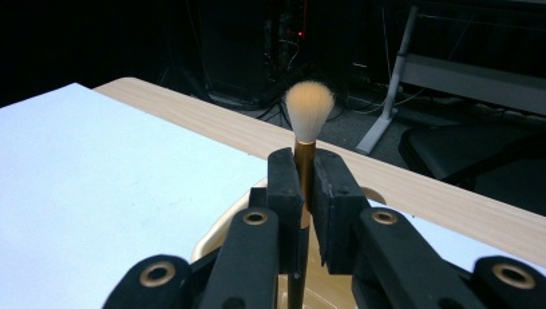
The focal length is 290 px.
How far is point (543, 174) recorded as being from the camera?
652mm

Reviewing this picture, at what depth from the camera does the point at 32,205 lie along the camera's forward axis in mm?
305

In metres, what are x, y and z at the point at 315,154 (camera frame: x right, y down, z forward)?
(0.015, 0.000, 0.101)

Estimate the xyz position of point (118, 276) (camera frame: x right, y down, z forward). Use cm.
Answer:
(-12.9, 10.2, 24.3)

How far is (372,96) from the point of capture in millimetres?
1854

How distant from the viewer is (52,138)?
400 mm

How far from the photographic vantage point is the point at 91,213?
297 millimetres

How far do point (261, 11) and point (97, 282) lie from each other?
142.4cm

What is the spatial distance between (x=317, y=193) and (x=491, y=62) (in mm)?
1644

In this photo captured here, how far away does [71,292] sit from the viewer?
232mm

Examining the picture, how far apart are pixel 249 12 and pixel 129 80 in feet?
3.278

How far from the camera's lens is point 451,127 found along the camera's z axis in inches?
31.90

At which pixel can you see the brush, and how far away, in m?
(308, 121), 0.091 m

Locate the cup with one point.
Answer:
[221, 241]

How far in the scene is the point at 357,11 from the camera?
64.27 inches

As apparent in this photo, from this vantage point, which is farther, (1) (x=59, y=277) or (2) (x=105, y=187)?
(2) (x=105, y=187)

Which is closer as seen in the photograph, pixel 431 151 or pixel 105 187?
pixel 105 187

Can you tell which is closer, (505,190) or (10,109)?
(10,109)

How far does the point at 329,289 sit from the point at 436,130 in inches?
29.08
